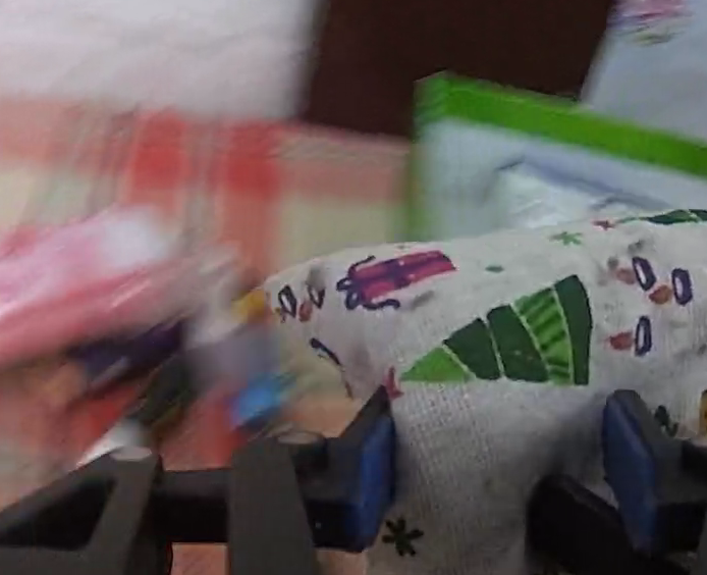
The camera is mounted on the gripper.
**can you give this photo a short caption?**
gripper holding christmas-print fabric

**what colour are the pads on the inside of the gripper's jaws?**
dark blue

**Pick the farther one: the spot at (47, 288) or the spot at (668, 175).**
spot at (668, 175)

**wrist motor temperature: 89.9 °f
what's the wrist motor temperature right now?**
the wrist motor is at 89.9 °f.

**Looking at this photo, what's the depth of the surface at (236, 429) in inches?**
10.8

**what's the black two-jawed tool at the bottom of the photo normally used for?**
gripping and picking things up

